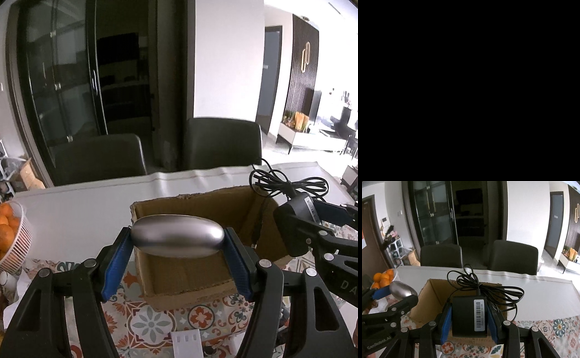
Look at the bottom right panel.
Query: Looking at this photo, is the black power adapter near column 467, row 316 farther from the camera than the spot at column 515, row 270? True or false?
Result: false
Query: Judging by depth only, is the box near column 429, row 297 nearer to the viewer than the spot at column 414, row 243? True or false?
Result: true
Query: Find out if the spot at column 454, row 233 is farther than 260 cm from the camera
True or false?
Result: false
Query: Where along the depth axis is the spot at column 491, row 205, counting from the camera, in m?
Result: ~1.150 m
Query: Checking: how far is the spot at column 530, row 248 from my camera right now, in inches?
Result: ~23.7 in
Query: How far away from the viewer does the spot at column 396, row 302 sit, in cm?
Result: ~34.7 cm
